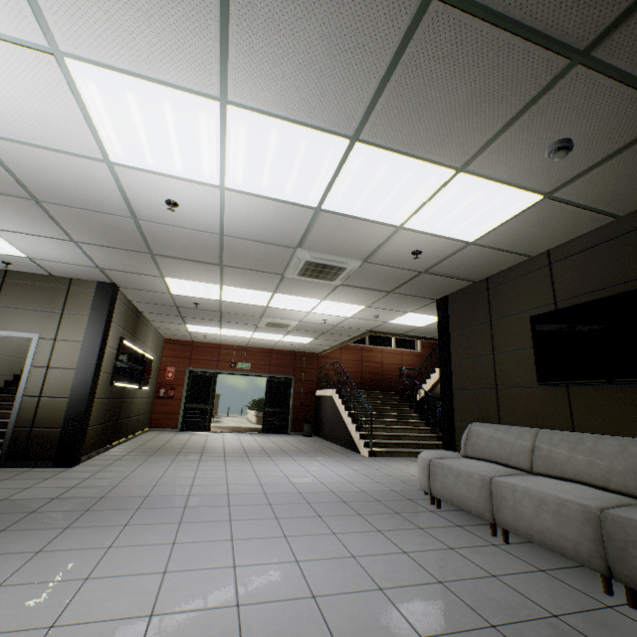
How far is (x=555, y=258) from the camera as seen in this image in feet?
13.0

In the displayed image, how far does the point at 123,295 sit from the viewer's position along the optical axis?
6836 mm

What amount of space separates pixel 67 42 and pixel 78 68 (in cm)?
16

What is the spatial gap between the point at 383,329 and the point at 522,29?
24.0 feet

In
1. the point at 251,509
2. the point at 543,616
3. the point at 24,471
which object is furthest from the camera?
the point at 24,471

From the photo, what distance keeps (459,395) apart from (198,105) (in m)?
5.18

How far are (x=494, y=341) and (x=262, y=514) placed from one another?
3.90 metres

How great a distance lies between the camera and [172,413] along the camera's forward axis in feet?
37.6

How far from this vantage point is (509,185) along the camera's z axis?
2955 mm

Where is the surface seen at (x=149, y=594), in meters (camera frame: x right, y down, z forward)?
(-1.10, 1.80, 2.08)

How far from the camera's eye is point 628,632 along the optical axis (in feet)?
6.44

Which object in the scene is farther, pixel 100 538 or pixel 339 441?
pixel 339 441

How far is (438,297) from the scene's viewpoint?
5961 mm

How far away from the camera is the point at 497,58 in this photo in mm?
1885

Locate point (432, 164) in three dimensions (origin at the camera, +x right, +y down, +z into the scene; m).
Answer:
(0.98, -1.33, 2.75)

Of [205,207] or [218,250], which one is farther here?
[218,250]

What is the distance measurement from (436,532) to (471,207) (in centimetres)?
343

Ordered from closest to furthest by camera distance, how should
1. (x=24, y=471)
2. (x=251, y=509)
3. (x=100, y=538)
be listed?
(x=100, y=538)
(x=251, y=509)
(x=24, y=471)

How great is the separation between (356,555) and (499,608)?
1.09 meters

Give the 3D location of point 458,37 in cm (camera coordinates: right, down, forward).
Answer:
(79, -158, 179)

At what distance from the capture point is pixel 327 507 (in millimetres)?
4020

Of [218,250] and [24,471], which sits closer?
[218,250]

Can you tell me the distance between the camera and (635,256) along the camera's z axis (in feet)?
10.4
